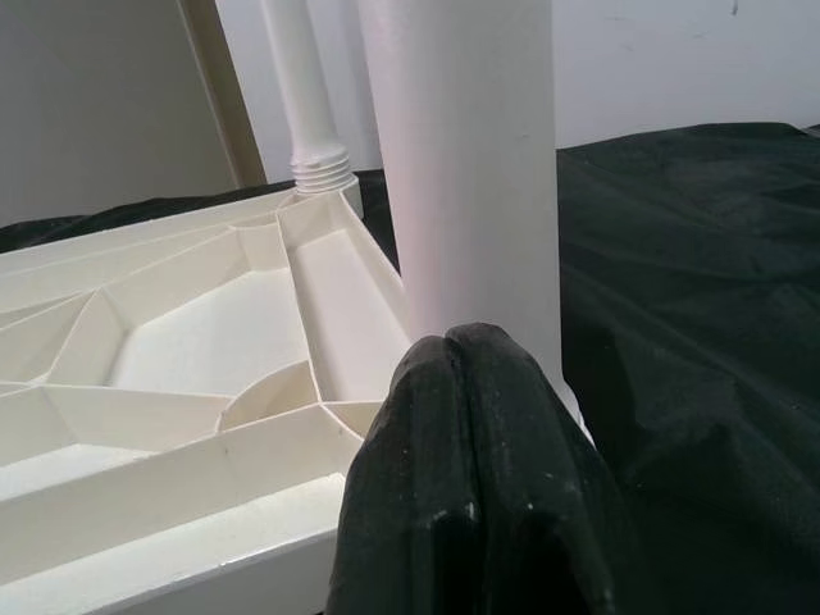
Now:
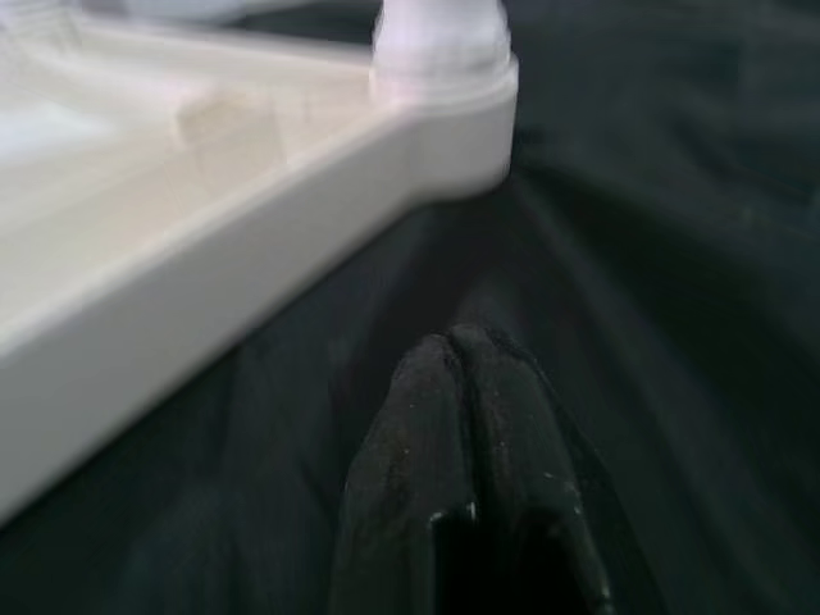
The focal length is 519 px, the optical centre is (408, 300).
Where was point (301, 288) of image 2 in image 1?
hidden
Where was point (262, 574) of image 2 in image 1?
out of view
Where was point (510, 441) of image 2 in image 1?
on the gripper
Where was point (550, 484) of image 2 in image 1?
on the gripper
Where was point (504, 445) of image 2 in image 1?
on the gripper
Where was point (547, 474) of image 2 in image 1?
on the gripper
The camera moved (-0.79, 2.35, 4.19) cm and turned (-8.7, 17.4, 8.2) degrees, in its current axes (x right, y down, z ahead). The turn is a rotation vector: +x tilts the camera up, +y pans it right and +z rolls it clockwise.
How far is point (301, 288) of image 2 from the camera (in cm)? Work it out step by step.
Same point in image 1: hidden, so can't triangulate
Estimated depth: about 17.1 cm
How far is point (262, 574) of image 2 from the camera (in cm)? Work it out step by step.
Same point in image 1: out of view, so can't triangulate
Estimated depth: about 10.6 cm
